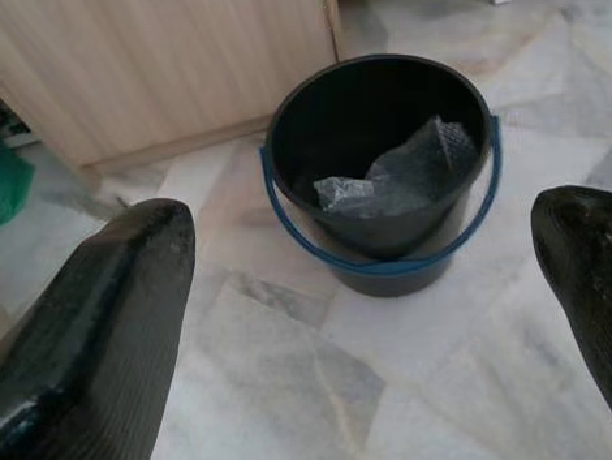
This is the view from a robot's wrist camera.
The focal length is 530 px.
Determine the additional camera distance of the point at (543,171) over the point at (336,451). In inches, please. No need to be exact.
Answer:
6 inches.
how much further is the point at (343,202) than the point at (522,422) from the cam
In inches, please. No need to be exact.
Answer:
5 inches.
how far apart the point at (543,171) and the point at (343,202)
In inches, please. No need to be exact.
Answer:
14 inches.
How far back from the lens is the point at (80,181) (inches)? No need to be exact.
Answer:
44 inches.
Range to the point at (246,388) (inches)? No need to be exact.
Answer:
32 inches.
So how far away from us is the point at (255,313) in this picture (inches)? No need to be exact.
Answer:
35 inches.
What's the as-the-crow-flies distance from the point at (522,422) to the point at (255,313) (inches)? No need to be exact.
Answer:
17 inches.
